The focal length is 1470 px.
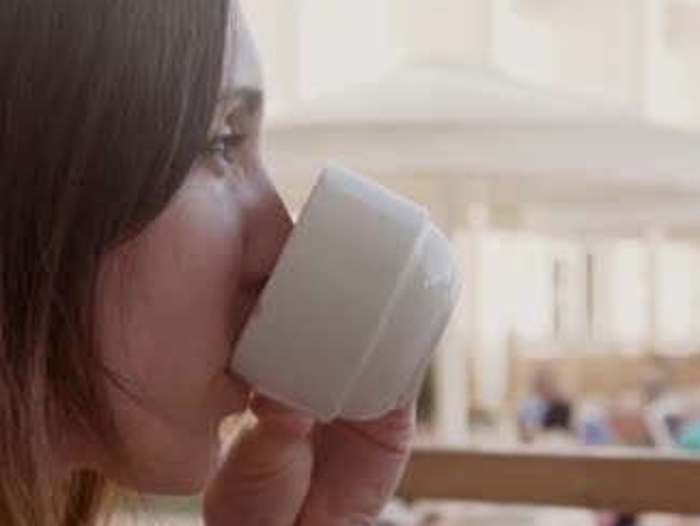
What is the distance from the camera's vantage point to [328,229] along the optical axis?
799 millimetres

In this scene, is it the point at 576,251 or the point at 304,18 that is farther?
the point at 576,251

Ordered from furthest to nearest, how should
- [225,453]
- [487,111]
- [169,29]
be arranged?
[487,111] > [225,453] > [169,29]

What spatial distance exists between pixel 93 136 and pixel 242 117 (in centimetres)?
11

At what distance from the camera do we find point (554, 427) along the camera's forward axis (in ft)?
23.5

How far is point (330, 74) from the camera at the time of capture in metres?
10.9

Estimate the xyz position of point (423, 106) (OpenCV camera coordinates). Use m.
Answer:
(0.25, -0.54, 5.15)

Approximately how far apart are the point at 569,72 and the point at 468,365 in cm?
404

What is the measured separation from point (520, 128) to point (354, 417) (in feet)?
14.7

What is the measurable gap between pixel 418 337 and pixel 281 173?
13.6ft

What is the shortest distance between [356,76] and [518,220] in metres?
1.69

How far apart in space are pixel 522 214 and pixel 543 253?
3711 millimetres

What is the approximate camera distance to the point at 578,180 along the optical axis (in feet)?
18.1

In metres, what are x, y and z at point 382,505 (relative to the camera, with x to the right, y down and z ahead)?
(0.02, 0.18, 1.09)

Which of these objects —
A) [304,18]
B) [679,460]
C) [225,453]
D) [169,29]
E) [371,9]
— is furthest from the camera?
[371,9]

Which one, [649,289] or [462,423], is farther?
[649,289]

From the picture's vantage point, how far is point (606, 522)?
597 cm

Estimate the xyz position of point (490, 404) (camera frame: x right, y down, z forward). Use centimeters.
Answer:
(100, 101, 1055)

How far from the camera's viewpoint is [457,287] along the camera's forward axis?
0.85m

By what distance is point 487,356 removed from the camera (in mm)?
11590

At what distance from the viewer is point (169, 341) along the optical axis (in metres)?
0.75

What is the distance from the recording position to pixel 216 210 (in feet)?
2.49

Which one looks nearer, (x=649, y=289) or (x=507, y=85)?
(x=507, y=85)
